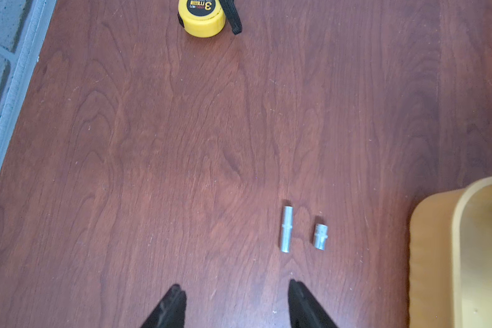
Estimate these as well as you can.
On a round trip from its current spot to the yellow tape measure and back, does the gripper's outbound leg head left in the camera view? yes
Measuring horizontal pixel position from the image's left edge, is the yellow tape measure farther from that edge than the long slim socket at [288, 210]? no
